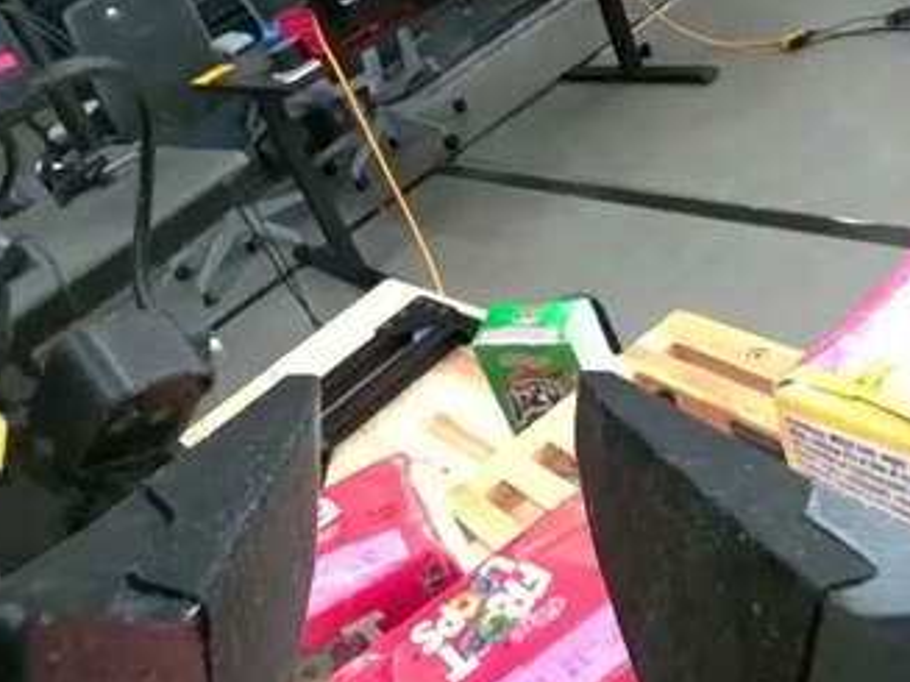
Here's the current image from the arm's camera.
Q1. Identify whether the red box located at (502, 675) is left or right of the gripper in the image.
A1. right

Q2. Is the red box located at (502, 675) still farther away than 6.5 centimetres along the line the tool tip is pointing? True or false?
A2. False

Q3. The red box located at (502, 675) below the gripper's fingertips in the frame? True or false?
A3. True

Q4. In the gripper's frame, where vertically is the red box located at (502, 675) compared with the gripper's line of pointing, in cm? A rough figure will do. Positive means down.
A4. 8

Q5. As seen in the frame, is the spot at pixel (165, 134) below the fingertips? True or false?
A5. False

